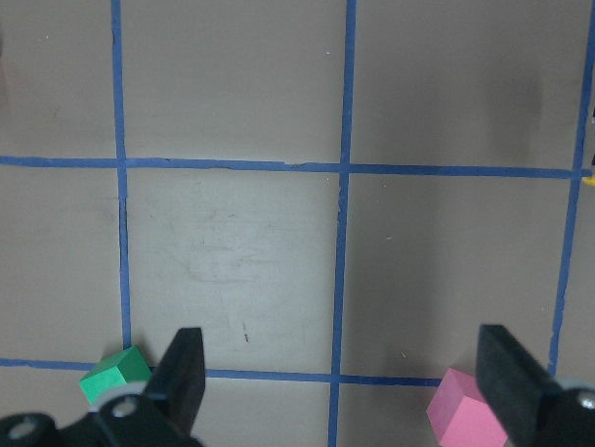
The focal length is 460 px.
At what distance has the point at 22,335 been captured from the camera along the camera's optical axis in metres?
0.53

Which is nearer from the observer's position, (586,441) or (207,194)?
(586,441)

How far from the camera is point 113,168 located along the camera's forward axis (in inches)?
19.44

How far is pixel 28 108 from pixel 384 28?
38.0 cm

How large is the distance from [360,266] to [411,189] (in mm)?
99

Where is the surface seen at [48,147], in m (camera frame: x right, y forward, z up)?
(-0.267, 0.494, 0.082)

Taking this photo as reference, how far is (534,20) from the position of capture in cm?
44.5

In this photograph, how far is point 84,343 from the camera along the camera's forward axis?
0.53 m

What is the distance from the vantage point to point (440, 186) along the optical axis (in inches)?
18.76

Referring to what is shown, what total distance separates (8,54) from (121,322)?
1.013 feet

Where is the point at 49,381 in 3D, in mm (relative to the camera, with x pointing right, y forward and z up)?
(-291, 541, -186)

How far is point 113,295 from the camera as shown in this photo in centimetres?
51.8

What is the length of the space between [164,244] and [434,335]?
31.4 centimetres

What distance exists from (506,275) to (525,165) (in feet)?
0.39

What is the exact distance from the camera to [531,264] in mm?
485

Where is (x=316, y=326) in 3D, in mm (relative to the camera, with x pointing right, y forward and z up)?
(21, 510, -115)

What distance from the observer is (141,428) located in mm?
93

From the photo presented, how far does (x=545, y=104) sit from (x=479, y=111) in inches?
2.63

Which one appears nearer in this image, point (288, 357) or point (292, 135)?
point (292, 135)

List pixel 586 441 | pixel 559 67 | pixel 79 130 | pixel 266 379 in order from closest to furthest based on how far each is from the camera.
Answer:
pixel 586 441 < pixel 559 67 < pixel 79 130 < pixel 266 379

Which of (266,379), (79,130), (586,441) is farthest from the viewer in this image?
(266,379)

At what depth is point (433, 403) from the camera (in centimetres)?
50.8

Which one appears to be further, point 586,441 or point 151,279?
point 151,279
